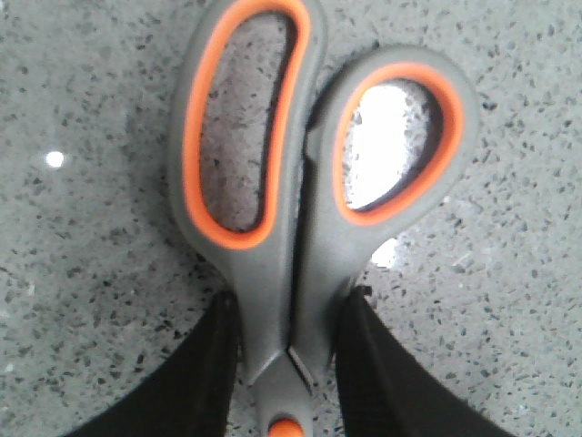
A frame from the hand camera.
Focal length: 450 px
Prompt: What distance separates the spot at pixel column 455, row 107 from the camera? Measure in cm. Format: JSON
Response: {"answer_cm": 11.6}

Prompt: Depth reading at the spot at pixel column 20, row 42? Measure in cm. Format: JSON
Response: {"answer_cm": 12.1}

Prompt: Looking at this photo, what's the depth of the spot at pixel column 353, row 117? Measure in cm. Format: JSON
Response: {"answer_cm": 12.4}

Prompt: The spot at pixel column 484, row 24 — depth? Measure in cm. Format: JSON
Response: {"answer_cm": 12.5}

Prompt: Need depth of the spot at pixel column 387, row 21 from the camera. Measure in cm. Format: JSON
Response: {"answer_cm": 12.4}

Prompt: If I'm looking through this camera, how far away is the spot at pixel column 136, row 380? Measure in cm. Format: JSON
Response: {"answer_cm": 13.0}

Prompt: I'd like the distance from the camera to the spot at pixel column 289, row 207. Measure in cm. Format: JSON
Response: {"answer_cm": 11.4}

